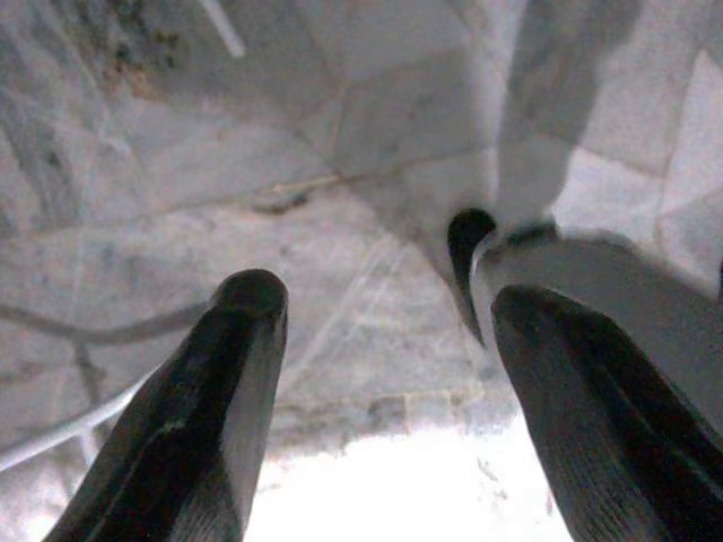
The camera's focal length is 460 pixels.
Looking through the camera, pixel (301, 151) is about 629 mm away.
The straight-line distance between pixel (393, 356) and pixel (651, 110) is 456 mm.
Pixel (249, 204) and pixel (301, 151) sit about 102 mm from each other.
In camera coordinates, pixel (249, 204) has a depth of 636 mm.
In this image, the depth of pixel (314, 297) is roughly 646 mm.
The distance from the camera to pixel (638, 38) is 558 mm.
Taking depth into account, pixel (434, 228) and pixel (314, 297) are 190 mm apart.
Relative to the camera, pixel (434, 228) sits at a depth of 616 mm.
